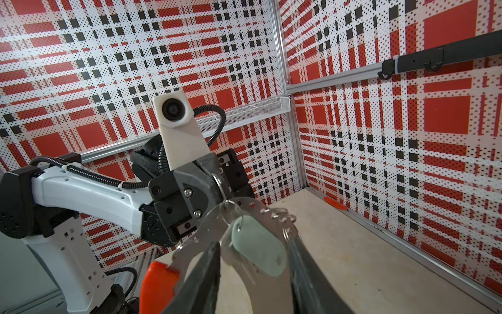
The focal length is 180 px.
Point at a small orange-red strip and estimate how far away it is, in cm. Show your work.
Pixel: (335, 203)
Opposite edges: (324, 197), (346, 210)
Size in pixels = √((346 − 324)² + (210 − 197)²) = 26 px
True size ≈ 10.3 cm
Depth = focal length × true size / size in pixels = 180 × 10.3 / 26 = 71.3 cm
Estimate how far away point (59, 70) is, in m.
0.55
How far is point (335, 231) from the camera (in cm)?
59.1
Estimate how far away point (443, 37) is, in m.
0.33
